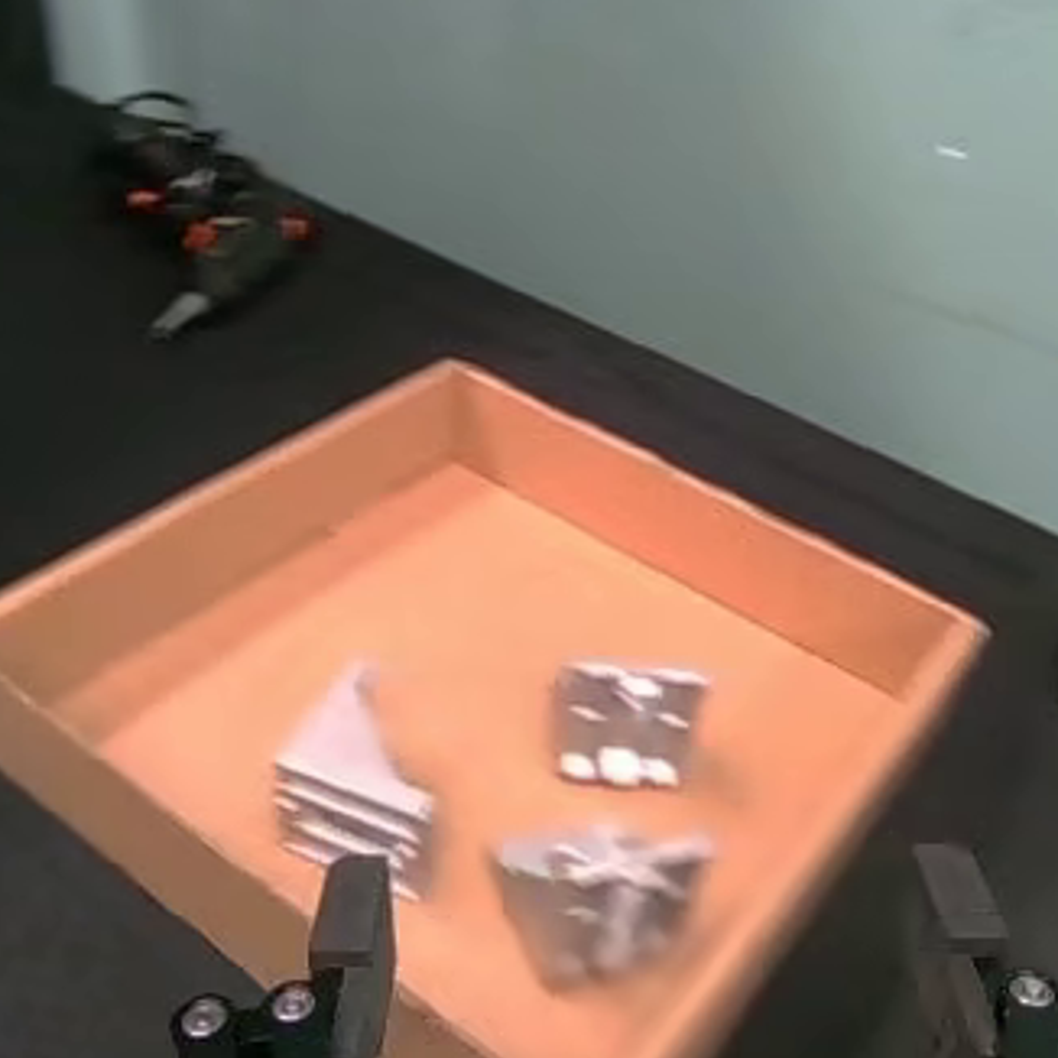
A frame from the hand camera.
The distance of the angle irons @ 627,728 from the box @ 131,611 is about 14.3 centimeters.
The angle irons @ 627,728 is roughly 3.8 centimeters across.
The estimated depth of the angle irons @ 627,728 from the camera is 33.7 centimeters.
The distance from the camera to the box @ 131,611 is 36.0 centimeters.
